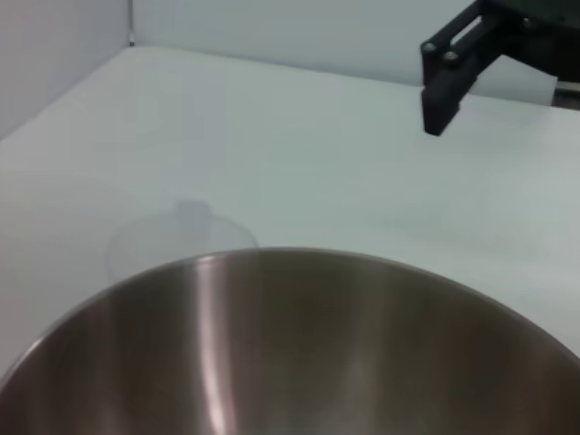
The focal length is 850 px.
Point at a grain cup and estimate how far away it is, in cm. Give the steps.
Position in the image: (180, 238)
Opposite edges: (104, 252), (230, 220)
Size in the image = sqrt((230 - 104)**2 + (252 - 220)**2) = 130 px
Real size ~ 8.4 cm
Depth = focal length * real size / size in the image = 850 * 8.4 / 130 = 54.9 cm
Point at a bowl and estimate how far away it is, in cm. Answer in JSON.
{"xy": [315, 367], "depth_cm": 37.3}
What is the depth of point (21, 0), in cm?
62.0
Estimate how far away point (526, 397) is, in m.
0.329
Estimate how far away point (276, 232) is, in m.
0.542
